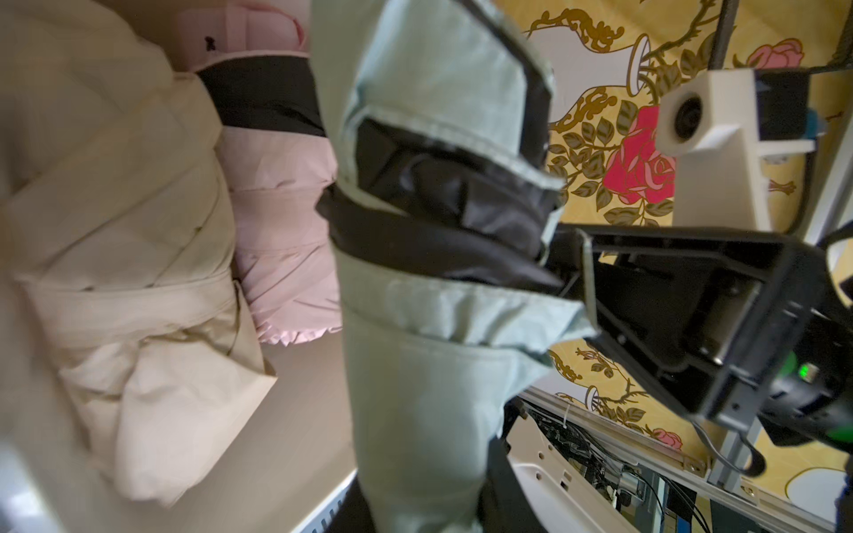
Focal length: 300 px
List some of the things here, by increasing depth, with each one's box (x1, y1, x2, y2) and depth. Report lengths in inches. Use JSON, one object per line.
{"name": "beige folded umbrella", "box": [0, 0, 275, 505], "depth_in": 3.7}
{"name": "pink folded umbrella", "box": [177, 4, 341, 344], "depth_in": 5.9}

